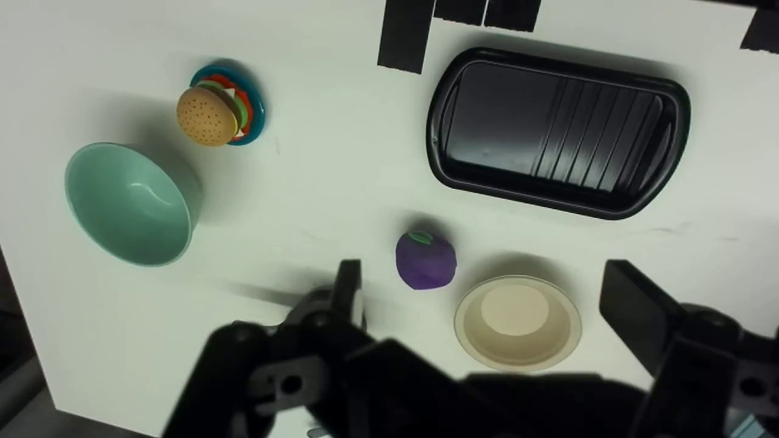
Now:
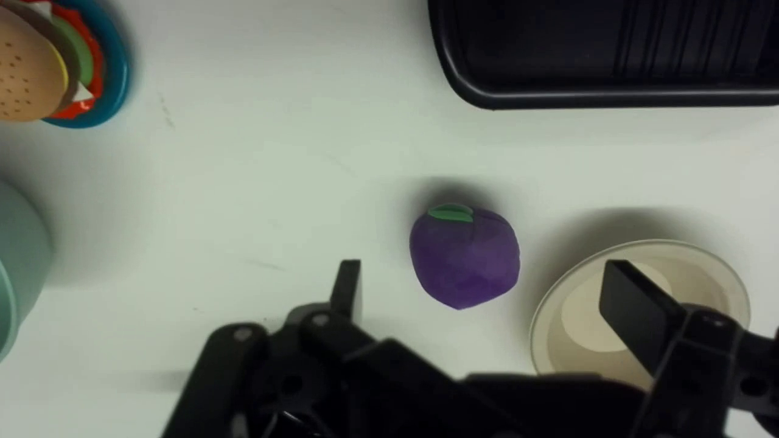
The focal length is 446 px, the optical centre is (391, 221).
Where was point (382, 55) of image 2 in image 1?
[400, 143]
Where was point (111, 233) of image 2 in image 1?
[232, 201]
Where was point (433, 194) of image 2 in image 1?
[414, 223]
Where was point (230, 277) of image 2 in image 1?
[292, 240]
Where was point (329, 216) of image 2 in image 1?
[354, 219]
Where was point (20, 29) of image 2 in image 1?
[223, 108]
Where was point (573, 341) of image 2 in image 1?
[483, 323]
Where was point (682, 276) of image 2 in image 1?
[547, 300]
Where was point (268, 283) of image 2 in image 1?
[312, 247]
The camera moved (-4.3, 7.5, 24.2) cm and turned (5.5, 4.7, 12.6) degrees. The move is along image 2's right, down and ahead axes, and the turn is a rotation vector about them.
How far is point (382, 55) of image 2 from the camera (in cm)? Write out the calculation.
Match in image 1: (400, 143)
Lens distortion: small
With the camera's turn undone = (400, 143) rotated by (-5.5, -4.7, -12.6) degrees = (351, 190)
Parallax in y = 190 - 55 = 135 px
Pixels from centre = 190 - 221 = -31 px
Depth = (focal length · move down - pixels from centre · move ahead) / parallax = (446 · 7.5 - (-31) · 24.2) / 135 = (3345 - (-750.2)) / 135 = 4095.2 / 135 = 30.3 cm
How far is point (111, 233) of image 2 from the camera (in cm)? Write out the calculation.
Match in image 1: (232, 201)
Lens distortion: small
With the camera's turn undone = (232, 201) rotated by (-5.5, -4.7, -12.6) degrees = (193, 284)
Parallax in x = 193 - 111 = 82 px
Pixels from centre = 193 - 391 = -198 px
Depth = (focal length · move right - pixels from centre · move ahead) / parallax = (446 · (-4.3) - (-198) · 24.2) / 82 = (-1917.8 - (-4791.6)) / 82 = 2873.8 / 82 = 35.0 cm
